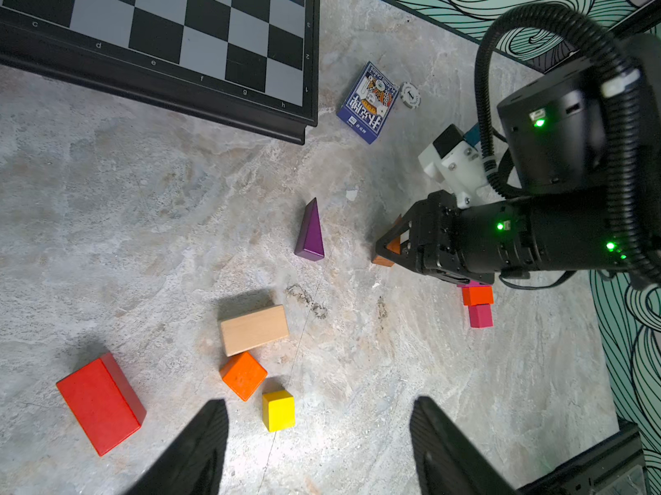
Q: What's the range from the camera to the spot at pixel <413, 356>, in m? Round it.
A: 0.36
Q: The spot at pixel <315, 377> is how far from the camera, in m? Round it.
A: 0.30
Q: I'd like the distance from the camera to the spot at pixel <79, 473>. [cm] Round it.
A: 20
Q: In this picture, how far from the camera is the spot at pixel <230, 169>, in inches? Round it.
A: 11
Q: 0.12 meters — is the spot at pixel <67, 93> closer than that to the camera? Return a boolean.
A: false
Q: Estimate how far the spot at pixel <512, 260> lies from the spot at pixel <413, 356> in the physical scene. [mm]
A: 184
